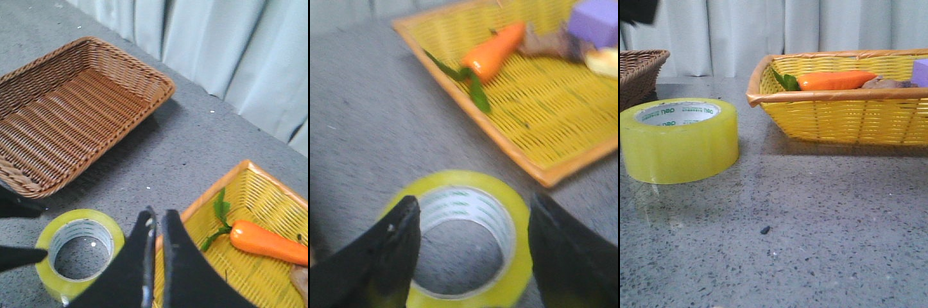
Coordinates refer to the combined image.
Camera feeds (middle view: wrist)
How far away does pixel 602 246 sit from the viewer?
7.7 cm

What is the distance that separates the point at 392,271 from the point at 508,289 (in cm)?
13.6

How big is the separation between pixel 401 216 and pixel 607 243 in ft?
0.183

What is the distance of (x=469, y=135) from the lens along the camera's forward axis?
1.127ft

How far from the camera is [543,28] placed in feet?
1.518

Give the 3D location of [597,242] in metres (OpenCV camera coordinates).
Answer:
(0.033, 0.022, 0.079)

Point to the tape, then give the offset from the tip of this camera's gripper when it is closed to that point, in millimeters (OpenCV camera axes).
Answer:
(465, 241), offset (-1, 45, 151)

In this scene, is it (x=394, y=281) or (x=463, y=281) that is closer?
(x=394, y=281)

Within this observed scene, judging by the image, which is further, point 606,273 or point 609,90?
point 609,90

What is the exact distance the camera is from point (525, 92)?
1.247 ft

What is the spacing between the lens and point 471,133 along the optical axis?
345 millimetres

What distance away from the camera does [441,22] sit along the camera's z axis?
0.402 meters

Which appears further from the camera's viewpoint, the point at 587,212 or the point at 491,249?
the point at 587,212

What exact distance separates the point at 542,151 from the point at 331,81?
0.910 ft

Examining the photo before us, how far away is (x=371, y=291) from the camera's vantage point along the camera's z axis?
66 mm

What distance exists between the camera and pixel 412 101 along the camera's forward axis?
1.246 feet

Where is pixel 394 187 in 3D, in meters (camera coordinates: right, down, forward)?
(-0.065, 0.032, 0.301)

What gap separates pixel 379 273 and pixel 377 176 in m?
0.247
